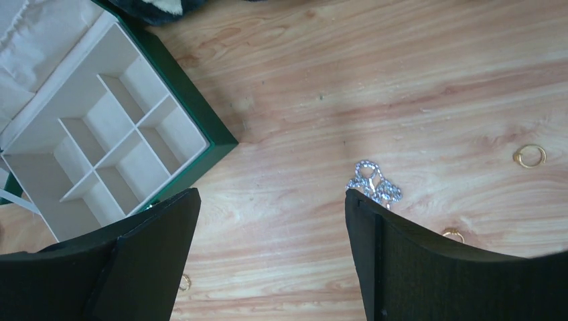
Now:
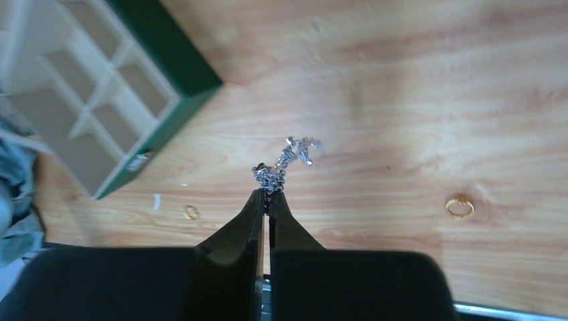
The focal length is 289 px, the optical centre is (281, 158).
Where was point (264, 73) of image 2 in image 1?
[276, 133]
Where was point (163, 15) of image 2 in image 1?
[191, 86]
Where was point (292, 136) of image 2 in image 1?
[299, 187]
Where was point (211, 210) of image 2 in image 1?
[207, 277]
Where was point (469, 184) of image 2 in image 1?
[455, 217]
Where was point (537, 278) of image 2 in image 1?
hidden
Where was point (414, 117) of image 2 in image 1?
[403, 163]
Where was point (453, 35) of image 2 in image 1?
[422, 101]
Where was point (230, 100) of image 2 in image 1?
[242, 158]
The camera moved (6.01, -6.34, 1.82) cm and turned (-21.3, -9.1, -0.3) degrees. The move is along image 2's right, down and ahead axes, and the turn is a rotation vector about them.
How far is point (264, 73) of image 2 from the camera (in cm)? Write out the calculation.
In image 1: (276, 133)
Lens distortion: small
Corrected for the turn = (276, 133) rotated by (21.3, 9.1, 0.3) degrees = (325, 14)
Disparity in x = 325 - 264 = 61 px
Pixels from centre = 325 - 281 = 44 px
Depth = (focal length · move right - pixels from centre · move ahead) / disparity = (289 · 6.01 - 44 · 1.82) / 61 = (1736.89 - 80.08) / 61 = 1656.81 / 61 = 27.2 cm
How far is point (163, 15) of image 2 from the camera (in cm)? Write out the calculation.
In image 1: (191, 86)
Lens distortion: small
Corrected for the turn = (191, 86) rotated by (21.3, 9.1, 0.3) degrees = (229, -41)
Disparity in x = 229 - 163 = 66 px
Pixels from centre = 229 - 281 = -52 px
Depth = (focal length · move right - pixels from centre · move ahead) / disparity = (289 · 6.01 - (-52) · 1.82) / 66 = (1736.89 - (-94.64)) / 66 = 1831.53 / 66 = 27.8 cm
